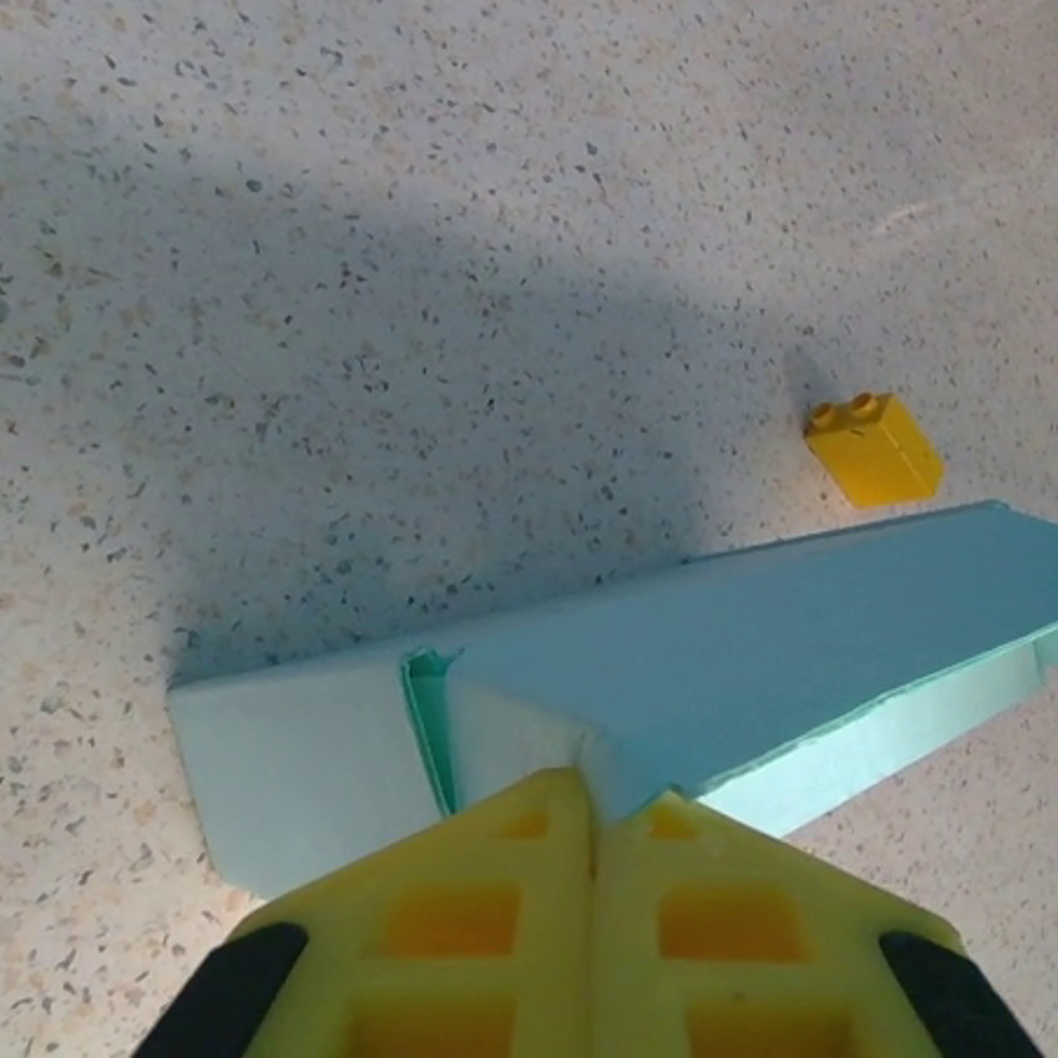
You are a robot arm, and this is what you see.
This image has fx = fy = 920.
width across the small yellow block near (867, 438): 0.033 m
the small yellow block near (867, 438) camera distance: 0.310 m
